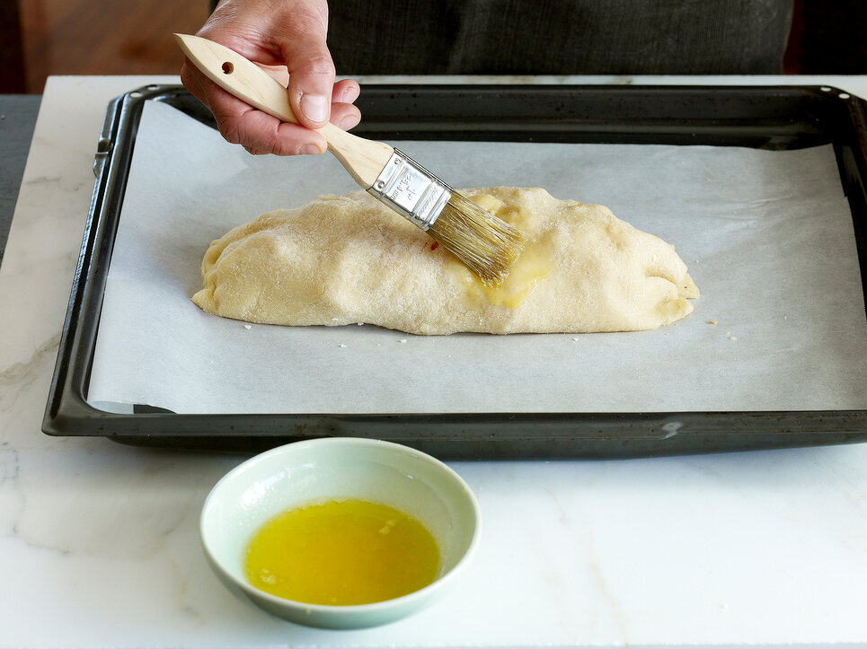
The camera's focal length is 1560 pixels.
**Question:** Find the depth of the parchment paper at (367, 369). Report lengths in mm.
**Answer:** 818

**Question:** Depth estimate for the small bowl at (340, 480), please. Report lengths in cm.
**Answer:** 71.9

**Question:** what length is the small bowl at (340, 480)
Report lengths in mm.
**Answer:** 127

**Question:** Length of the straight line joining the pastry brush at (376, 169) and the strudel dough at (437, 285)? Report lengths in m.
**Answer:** 0.078

